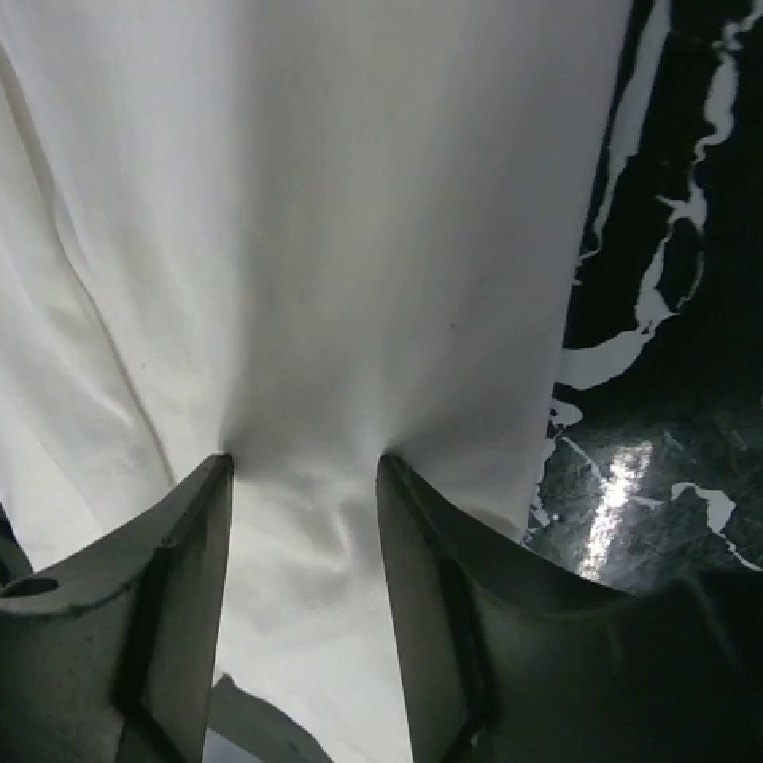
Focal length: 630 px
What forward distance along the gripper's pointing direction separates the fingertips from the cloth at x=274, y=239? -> 2.0 centimeters
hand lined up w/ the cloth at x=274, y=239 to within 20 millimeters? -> no
